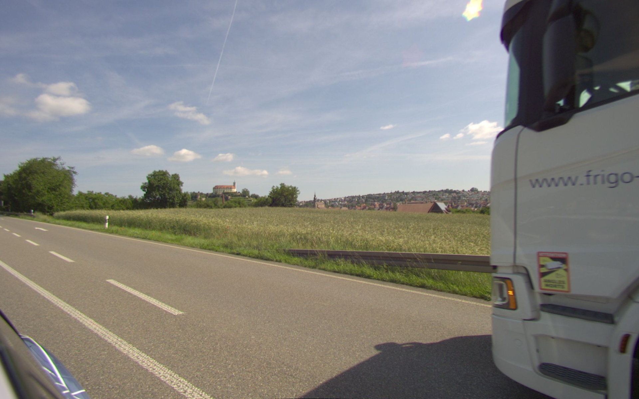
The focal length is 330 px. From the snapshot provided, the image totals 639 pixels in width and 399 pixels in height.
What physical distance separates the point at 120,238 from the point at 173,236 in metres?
2.51

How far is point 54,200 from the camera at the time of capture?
58.3 meters

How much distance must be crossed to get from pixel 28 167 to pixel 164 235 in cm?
6943

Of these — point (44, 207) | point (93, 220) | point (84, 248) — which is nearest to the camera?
point (84, 248)

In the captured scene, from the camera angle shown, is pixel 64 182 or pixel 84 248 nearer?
pixel 84 248

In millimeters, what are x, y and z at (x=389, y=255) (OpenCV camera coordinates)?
(2566, 1892, 11305)

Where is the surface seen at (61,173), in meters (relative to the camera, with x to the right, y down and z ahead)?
(-54.73, -5.22, 71.84)

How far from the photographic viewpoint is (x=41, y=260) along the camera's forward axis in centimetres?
936

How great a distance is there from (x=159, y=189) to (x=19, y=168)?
28.3 m

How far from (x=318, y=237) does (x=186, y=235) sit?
931 cm

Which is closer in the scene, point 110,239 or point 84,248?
point 84,248

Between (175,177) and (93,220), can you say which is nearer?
(93,220)

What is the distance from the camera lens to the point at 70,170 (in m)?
75.2

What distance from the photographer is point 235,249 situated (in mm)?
11195

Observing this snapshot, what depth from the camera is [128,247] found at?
1283 cm

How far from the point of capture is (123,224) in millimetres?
25156

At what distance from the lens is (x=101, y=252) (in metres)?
11.3

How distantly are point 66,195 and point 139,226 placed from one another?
4972cm

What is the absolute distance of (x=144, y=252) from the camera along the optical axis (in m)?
11.2

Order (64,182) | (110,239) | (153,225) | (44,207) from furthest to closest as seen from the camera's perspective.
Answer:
(64,182)
(44,207)
(153,225)
(110,239)

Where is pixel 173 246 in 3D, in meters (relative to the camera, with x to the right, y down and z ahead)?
(-5.70, 1.90, 13.45)

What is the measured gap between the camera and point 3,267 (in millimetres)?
8234

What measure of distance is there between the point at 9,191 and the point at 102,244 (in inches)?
3426
